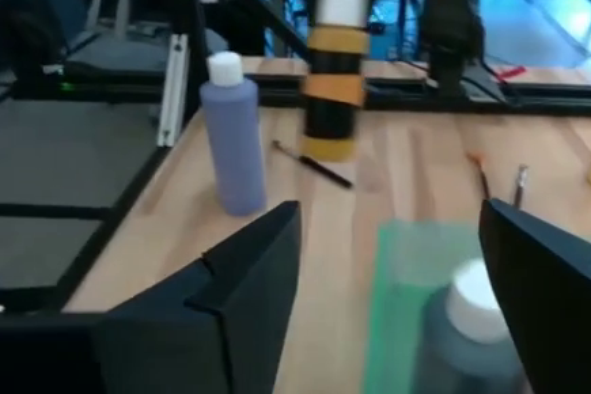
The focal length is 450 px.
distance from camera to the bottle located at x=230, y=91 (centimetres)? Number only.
38.4
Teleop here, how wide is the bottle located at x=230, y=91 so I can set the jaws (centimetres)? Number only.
4.5
